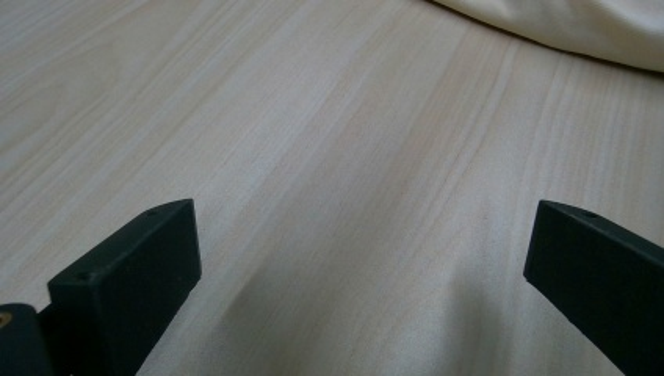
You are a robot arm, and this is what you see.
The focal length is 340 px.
**Question:** Need depth of the cloth at [572, 27] from the camera. [centimetres] Format: JSON
**Answer:** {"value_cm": 16}

**Question:** Need depth of pixel [566, 273] from the camera. [centimetres] Format: JSON
**Answer:** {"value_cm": 7}

**Question:** Need depth of pixel [660, 148] from the camera. [centimetres] Format: JSON
**Answer:** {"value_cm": 13}

**Question:** Need depth of pixel [36, 69] from the camera. [centimetres] Format: JSON
**Answer:** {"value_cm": 15}

**Question:** Need depth of pixel [390, 65] from the camera. [centimetres] Format: JSON
**Answer:** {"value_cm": 16}

**Question:** Need depth of pixel [412, 173] from the camera. [centimetres] Format: JSON
**Answer:** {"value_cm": 13}

**Question:** Depth-wise, pixel [547, 44] or pixel [553, 224]: which comes first? Format: JSON
**Answer:** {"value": "pixel [553, 224]"}

**Question:** how far is the cloth at [572, 27] from pixel [566, 273] in real life
[centimetres] Format: JSON
**Answer:** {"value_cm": 14}

